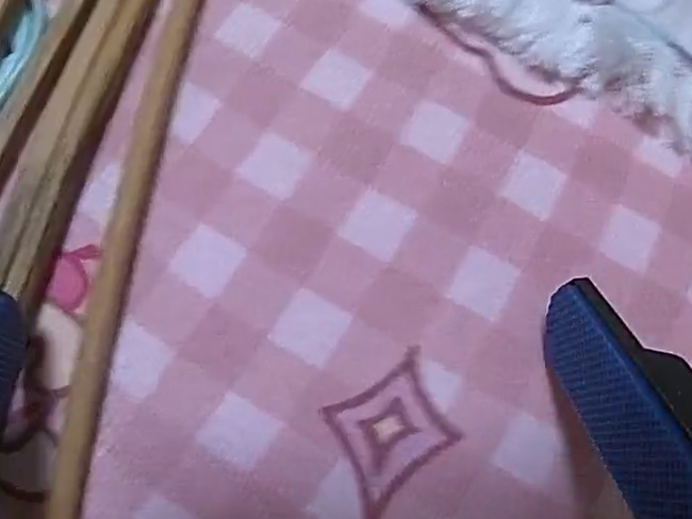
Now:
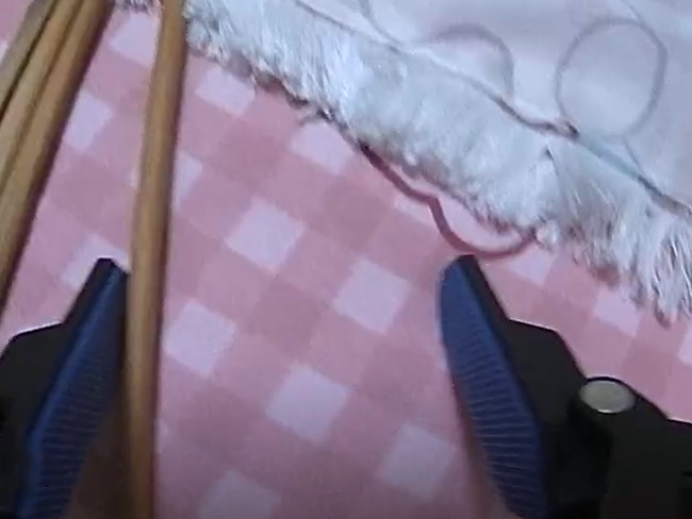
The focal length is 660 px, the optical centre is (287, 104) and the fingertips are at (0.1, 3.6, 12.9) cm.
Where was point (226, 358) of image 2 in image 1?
[304, 185]
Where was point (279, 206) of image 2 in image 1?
[348, 55]
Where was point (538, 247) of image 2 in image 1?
[582, 95]
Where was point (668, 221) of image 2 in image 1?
out of view
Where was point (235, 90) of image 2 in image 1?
out of view
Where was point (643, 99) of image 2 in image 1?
out of view
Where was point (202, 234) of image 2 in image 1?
[281, 78]
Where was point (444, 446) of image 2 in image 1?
[509, 268]
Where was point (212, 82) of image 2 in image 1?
out of view
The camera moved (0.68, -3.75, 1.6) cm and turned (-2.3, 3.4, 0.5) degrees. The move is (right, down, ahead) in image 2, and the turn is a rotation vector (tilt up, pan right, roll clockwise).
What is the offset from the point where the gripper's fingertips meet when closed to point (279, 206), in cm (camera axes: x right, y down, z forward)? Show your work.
Match in image 1: (348, 55)
Lens distortion: small
Corrected for the turn = (348, 55) rotated by (2.3, -3.4, -0.5) degrees = (308, 28)
Shift in y = 28 - 206 = -178 px
Pixels from centre = 28 - 104 = -76 px
Depth = (focal length * move down - pixels from centre * move ahead) / shift = (660 * (-3.75) - (-76) * 1.6) / (-178) = (-2475 - (-121.6)) / (-178) = -2353.4 / (-178) = 13.2 cm
Right of the camera = (x - centre x) * depth / focal length = (279 - 287) * 13.2 / 660 = -0.2 cm
Down from the camera = (y - centre y) * depth / focal length = (206 - 104) * 13.2 / 660 = 2.0 cm
Offset = (right, down, depth) - fingertips = (-0.2, 2.0, 13.2) - (0.1, 3.6, 12.9) = (-0.3, -1.6, 0.3) cm
If I closed now, would that point be between the fingertips? maybe
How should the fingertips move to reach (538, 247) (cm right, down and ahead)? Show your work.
Match in image 1: (582, 95)
Lens distortion: noticeable, but triangulation still works here
Corrected for the turn = (582, 95) rotated by (2.3, -3.4, -0.5) degrees = (536, 67)
Shift in y = 67 - 247 = -180 px
Pixels from centre = 67 - 104 = -37 px
Depth = (focal length * move down - pixels from centre * move ahead) / shift = (660 * (-3.75) - (-37) * 1.6) / (-180) = (-2475 - (-59.2)) / (-180) = -2415.8 / (-180) = 13.4 cm
Right of the camera: about 5.5 cm
Down from the camera: about 3.1 cm
Offset = (right, down, depth) - fingertips = (5.5, 3.1, 13.4) - (0.1, 3.6, 12.9) = (5.4, -0.5, 0.5) cm
If I closed now, would that point be between the fingertips? no
